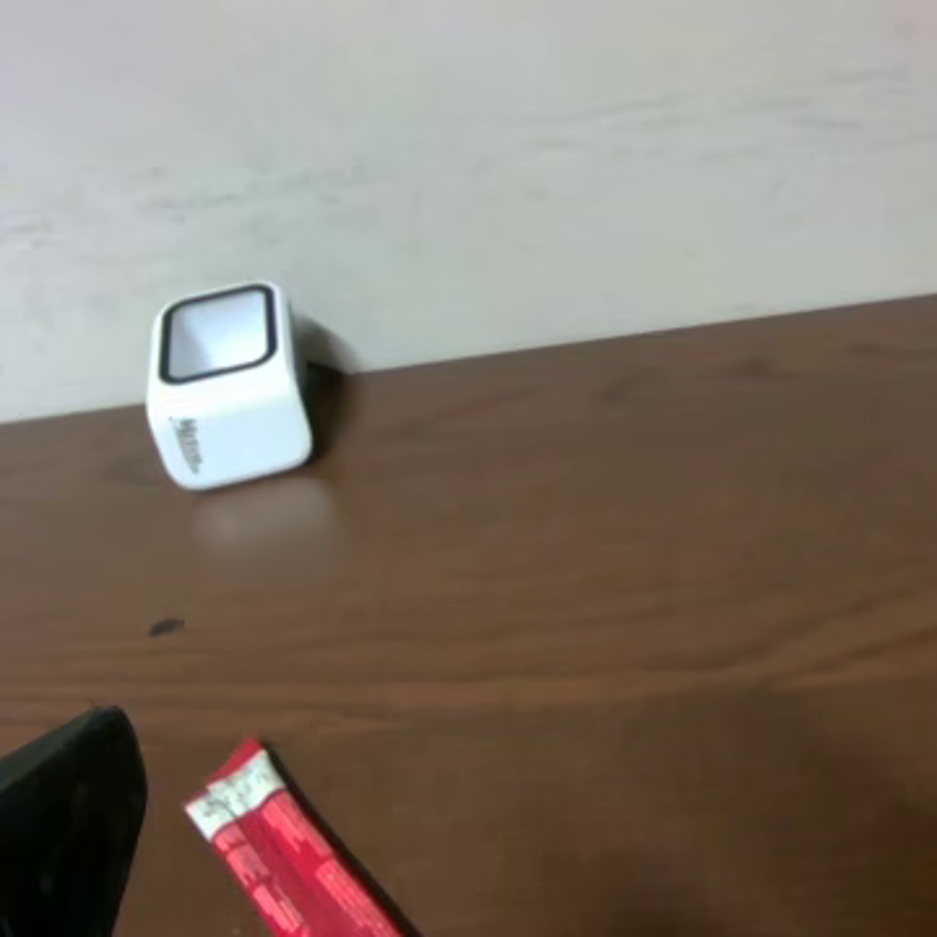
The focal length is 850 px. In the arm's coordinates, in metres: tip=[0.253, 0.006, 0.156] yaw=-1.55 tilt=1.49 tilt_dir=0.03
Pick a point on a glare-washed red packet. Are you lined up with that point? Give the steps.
Glare-washed red packet: pixel (295, 875)
Where the gripper would land if lowered vertically: below the picture
Error right in the picture: about -0.108 m
Error up in the picture: about 0.100 m
Picture right, in the arm's axes = (cos(yaw), sin(yaw)) = (cos(-1.55), sin(-1.55)) = (0.021, -1.000)
Picture up, in the arm's axes = (-sin(yaw), cos(yaw)) = (1.000, 0.021)
Move = error right * picture right + error up * picture up = -0.108 * (0.021, -1.000) + 0.100 * (1.000, 0.021) = (0.098, 0.110) m
New position = tip + move = (0.253, 0.006) + (0.098, 0.110) = (0.351, 0.116) m
Distance to move = sqrt(0.098^2 + 0.110^2) = 0.147 m
Lined up (within 0.02 m)? 0.147 >= 0.02, so no
